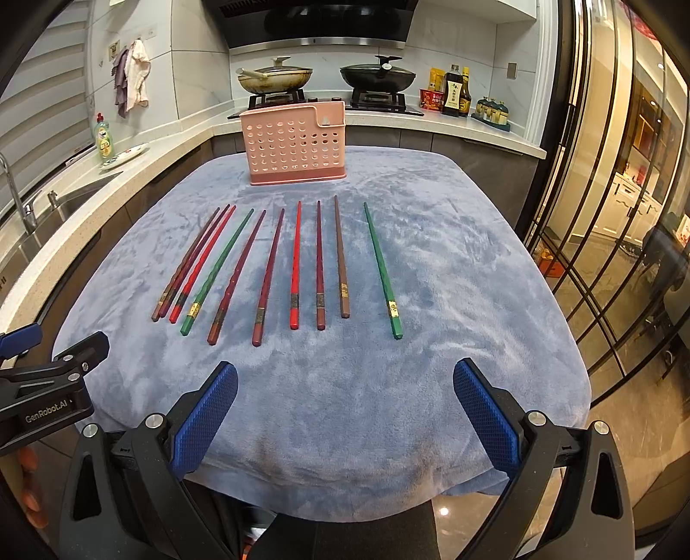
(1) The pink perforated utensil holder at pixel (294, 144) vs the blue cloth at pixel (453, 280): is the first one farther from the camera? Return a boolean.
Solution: true
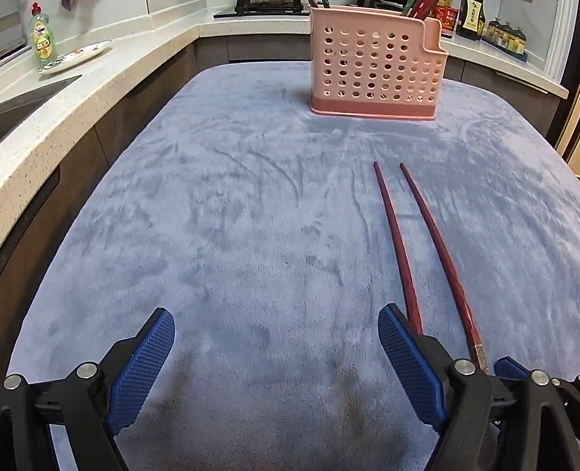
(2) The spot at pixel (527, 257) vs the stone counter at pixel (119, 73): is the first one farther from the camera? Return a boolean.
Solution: false
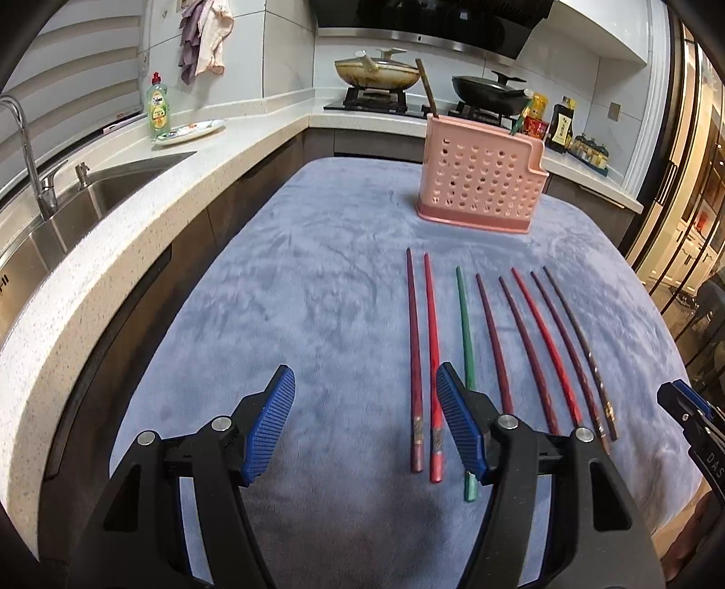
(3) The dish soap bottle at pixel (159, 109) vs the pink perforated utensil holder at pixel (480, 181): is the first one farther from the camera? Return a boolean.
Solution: true
